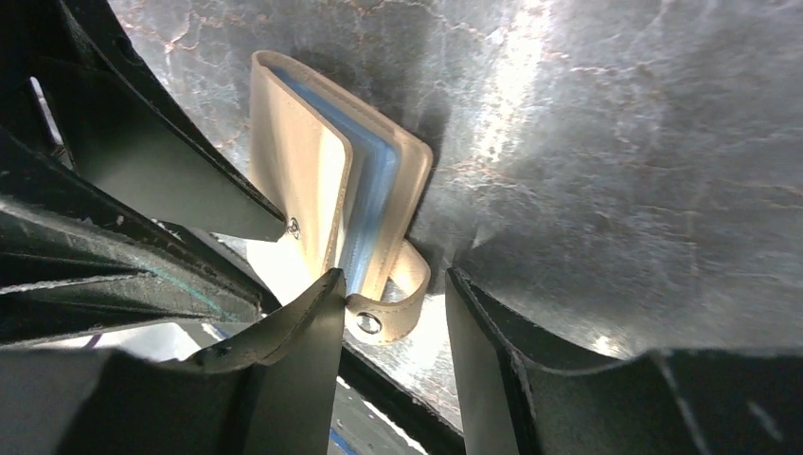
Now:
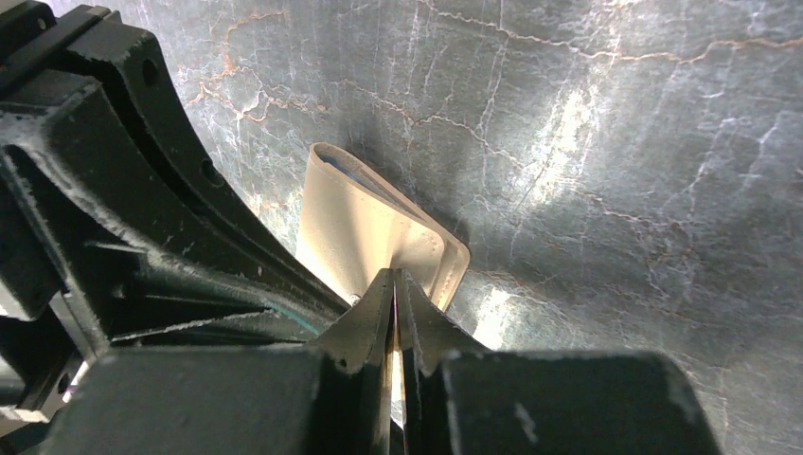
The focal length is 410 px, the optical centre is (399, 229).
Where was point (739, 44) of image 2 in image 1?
out of view
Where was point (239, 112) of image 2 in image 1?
[167, 43]
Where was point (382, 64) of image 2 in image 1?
out of view
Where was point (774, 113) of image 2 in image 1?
out of view
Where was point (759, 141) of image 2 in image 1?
out of view
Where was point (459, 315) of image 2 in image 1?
[426, 221]
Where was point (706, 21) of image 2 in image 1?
out of view
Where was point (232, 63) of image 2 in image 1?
out of view
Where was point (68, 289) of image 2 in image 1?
out of view
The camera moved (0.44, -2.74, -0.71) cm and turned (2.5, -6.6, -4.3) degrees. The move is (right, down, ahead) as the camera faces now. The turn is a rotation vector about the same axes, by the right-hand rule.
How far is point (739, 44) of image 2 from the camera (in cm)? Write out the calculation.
In image 1: out of view, so can't triangulate
Estimated depth: about 7.7 cm
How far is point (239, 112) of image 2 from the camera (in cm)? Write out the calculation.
In image 1: (167, 43)
Lens distortion: small
Without the rotation = (167, 43) rotated by (-2.5, 6.6, 4.3) degrees = (242, 59)
Disparity in y = 59 - 112 = -53 px
Pixels from centre = 59 - 229 = -170 px
Depth = (focal length * move down - pixels from centre * move ahead) / disparity = (410 * (-2.74) - (-170) * (-0.71)) / (-53) = (-1123.4 - 120.7) / (-53) = -1244.1 / (-53) = 23.5 cm
